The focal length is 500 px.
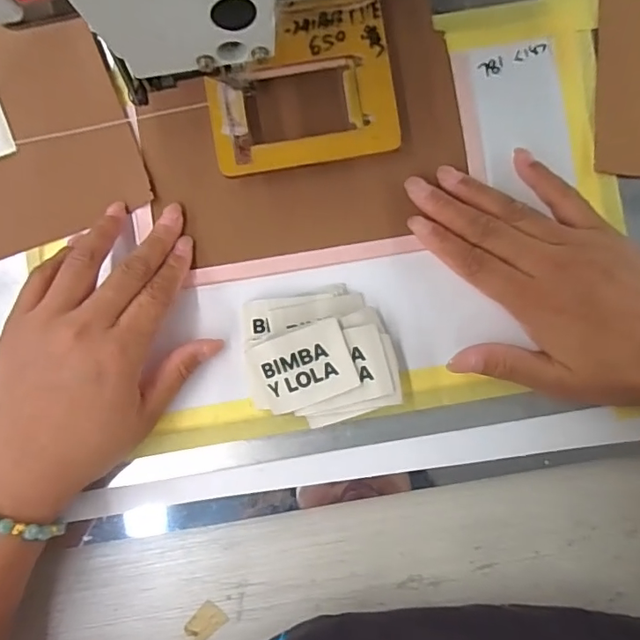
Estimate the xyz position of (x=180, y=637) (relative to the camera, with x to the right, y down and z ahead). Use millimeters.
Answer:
(-88, 203, 293)

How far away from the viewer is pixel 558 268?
0.27 m

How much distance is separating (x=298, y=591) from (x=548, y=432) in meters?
0.18

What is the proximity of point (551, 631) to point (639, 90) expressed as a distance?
1.013 ft

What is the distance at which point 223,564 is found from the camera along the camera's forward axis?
11.82 inches

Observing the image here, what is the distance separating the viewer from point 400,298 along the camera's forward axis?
30.1 centimetres

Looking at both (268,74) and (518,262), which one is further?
(268,74)

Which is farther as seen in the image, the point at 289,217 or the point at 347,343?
the point at 289,217

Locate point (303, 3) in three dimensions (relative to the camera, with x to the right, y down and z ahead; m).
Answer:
(-0.009, -0.176, 0.307)

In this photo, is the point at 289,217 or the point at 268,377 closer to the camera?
the point at 268,377

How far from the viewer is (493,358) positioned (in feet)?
0.88

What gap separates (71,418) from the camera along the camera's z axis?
246 millimetres

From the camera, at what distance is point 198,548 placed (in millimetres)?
302

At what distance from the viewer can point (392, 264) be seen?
305 mm

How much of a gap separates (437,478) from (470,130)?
0.21m

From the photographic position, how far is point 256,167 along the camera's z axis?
30.0cm

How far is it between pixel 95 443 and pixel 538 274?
251mm

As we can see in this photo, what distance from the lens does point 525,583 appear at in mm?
292

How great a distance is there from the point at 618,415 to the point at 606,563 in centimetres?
9.6

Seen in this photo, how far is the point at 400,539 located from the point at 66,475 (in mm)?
196

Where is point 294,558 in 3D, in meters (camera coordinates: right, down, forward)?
(-0.016, 0.152, 0.297)
